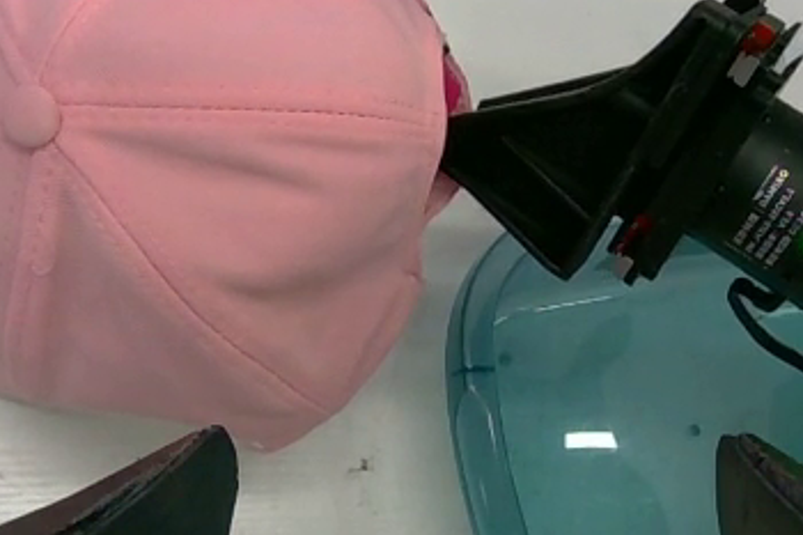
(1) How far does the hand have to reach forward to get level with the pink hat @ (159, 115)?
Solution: 104 millimetres forward.
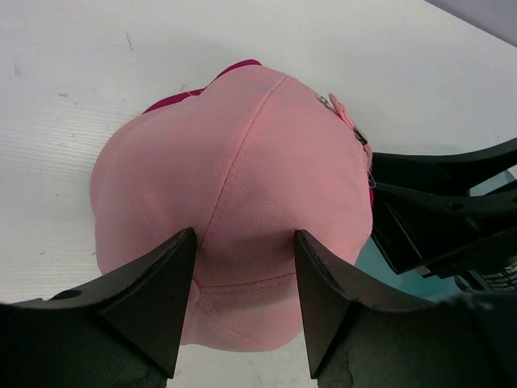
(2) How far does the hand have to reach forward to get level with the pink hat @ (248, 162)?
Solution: 25 millimetres forward.
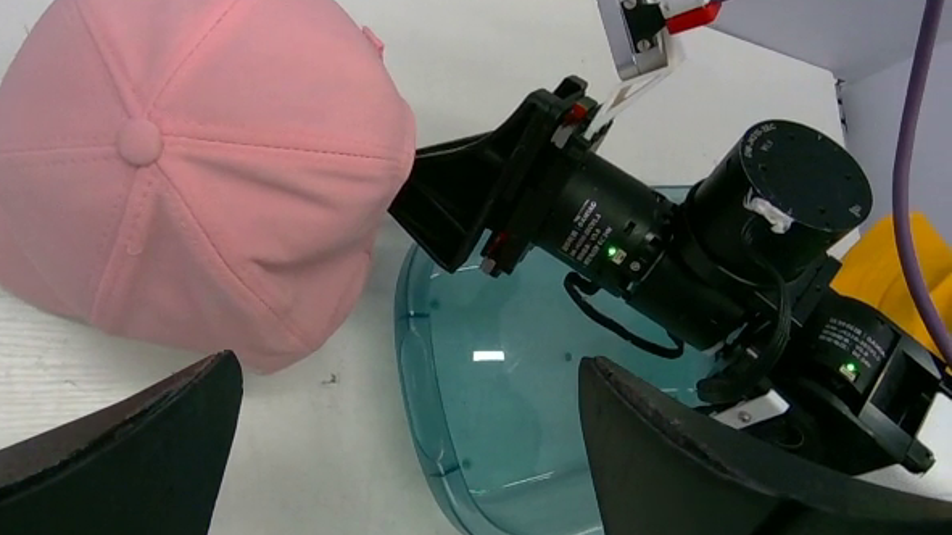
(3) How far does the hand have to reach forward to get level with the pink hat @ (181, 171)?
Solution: 85 millimetres forward.
